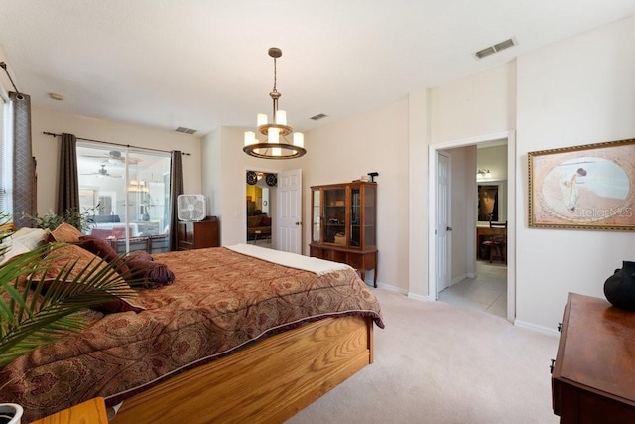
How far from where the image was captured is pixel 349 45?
2.61 m

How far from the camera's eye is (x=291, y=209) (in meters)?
5.54

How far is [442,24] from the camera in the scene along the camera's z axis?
92.3 inches

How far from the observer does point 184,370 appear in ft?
4.11

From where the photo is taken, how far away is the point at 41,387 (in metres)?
0.91

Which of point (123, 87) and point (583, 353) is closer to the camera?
point (583, 353)

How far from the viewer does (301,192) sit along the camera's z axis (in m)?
5.40

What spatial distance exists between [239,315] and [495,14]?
292 cm

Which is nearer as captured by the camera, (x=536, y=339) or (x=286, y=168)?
(x=536, y=339)

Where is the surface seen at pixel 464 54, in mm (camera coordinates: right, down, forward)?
(1492, -1597, 2803)

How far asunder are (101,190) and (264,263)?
4.22 metres

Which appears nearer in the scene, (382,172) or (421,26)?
(421,26)

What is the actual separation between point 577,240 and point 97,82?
539 centimetres

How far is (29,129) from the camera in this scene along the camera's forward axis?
3023 millimetres

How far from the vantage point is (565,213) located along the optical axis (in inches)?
101

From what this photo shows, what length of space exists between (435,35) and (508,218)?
200 centimetres

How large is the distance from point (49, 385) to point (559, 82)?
4.00 m

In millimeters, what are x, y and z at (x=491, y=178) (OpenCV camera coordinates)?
(4217, -817, 6703)

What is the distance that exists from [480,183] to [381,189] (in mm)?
4181

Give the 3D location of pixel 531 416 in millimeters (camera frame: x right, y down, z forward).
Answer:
(1264, 1208, 1637)

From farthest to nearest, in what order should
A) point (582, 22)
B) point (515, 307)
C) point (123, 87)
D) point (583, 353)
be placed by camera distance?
point (123, 87), point (515, 307), point (582, 22), point (583, 353)

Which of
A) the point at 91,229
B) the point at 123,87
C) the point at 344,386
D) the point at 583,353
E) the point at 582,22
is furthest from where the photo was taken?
the point at 91,229

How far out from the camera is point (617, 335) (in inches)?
40.6
